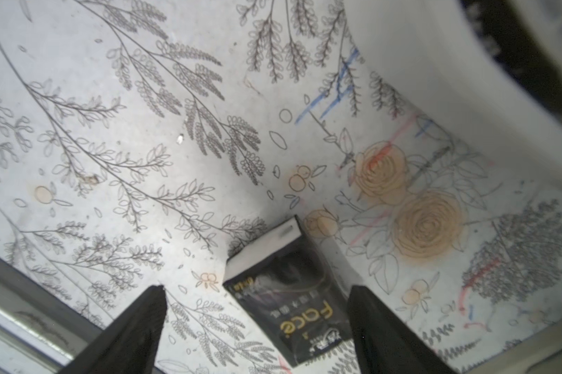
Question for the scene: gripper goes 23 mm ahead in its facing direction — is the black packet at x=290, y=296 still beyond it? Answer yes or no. No.
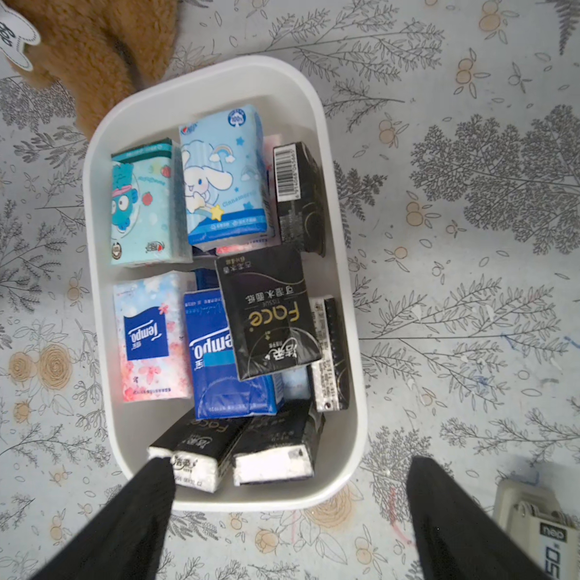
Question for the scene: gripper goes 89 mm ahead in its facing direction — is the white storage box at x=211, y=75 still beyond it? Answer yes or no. Yes.
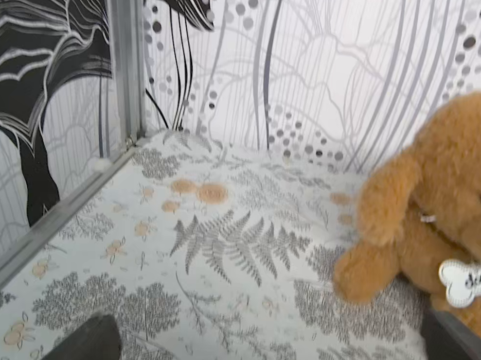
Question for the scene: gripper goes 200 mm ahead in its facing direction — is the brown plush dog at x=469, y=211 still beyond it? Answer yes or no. No.
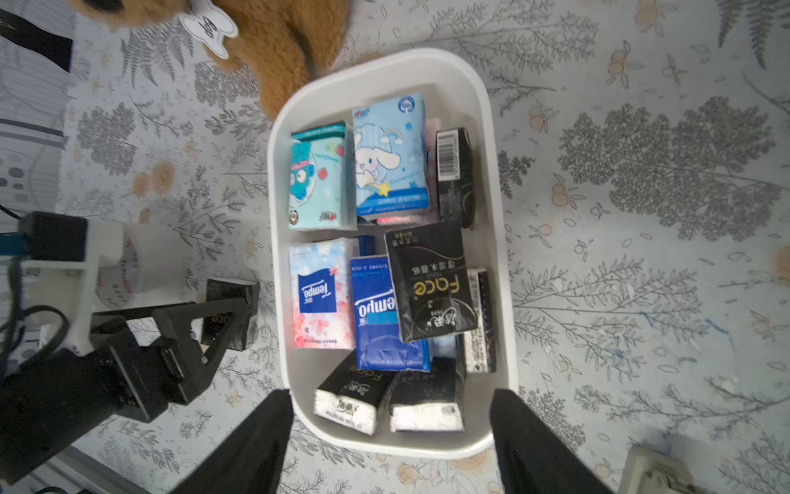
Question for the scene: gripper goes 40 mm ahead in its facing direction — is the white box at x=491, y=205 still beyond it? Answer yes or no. Yes.
